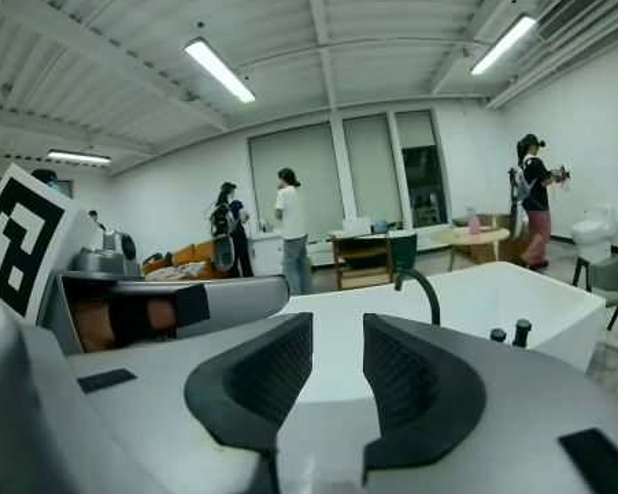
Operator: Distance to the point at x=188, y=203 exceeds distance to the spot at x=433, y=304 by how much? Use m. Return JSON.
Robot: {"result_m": 3.20}
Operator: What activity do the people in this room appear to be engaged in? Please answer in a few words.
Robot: Possibly recording demonstrations with handheld devices
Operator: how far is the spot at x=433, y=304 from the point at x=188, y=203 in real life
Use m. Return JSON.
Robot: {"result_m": 4.23}
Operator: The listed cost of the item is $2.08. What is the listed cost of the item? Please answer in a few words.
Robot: $2.08
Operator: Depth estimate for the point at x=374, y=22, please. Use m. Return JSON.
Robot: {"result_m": 1.25}
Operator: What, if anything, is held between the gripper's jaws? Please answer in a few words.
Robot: Nothing; the jaws appear empty
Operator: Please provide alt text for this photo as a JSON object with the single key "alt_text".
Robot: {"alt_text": "Wide-angle view past two black gripper fingers toward a white tub with a black faucet, in a white-walled room with furniture and several people."}
